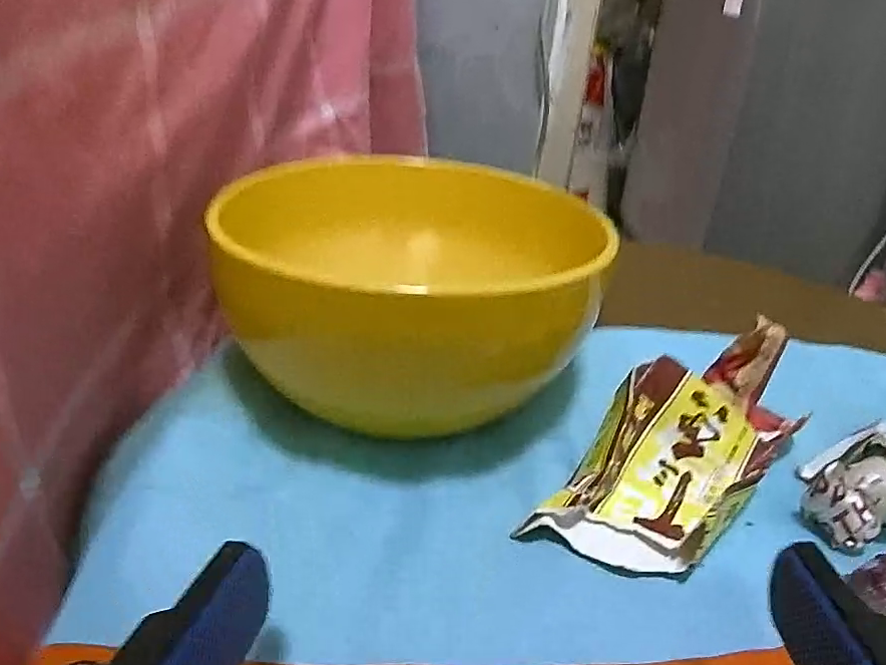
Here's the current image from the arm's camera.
Looking at a transparency of this image from its reverse side, is the pink checked cloth at (x=6, y=220) to the left or right? Answer: right
Which image half, left or right, should the arm drop a lid in so it shares a side with the part of the pink checked cloth at (x=6, y=220)? Answer: left
